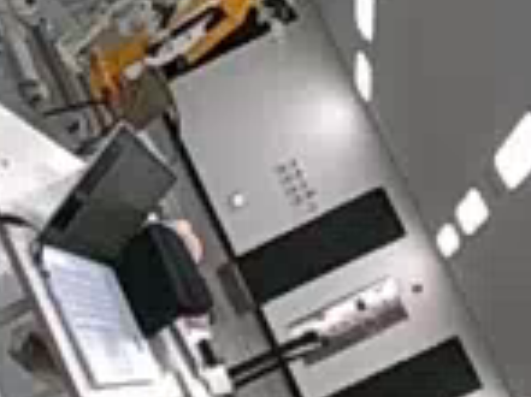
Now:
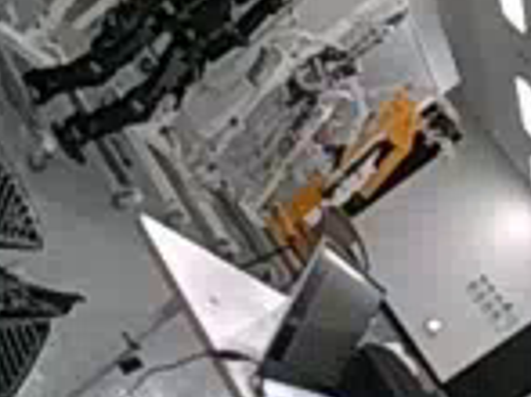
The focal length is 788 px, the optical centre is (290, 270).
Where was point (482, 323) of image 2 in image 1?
[283, 205]
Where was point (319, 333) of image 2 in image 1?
[106, 209]
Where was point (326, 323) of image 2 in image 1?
[114, 200]
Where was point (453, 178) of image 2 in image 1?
[279, 60]
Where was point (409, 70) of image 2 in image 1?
out of view
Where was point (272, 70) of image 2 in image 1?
out of view
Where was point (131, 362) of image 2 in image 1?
out of view
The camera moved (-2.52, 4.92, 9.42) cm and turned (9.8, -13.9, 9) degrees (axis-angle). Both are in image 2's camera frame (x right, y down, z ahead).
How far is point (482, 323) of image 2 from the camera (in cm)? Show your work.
In image 1: (283, 205)
Lens distortion: small
Corrected for the turn = (283, 205) rotated by (-9.8, 13.9, -9) degrees = (478, 327)
Disparity in x = 478 - 482 = -4 px, too small to triangulate
Estimated depth ≈ 842.6 cm
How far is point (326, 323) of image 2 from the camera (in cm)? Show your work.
In image 1: (114, 200)
Lens distortion: small
Corrected for the turn = (114, 200) rotated by (-9.8, 13.9, -9) degrees = (310, 348)
Disparity in y = 348 - 323 = 25 px
Pixels from centre = 348 - 270 = 78 px
Depth = (focal length × move down - pixels from centre × move ahead) / disparity = (788 × 4.92 - 78 × 9.42) / 25 = (3876.96 - 734.76) / 25 = 3142.2 / 25 = 125.7 cm
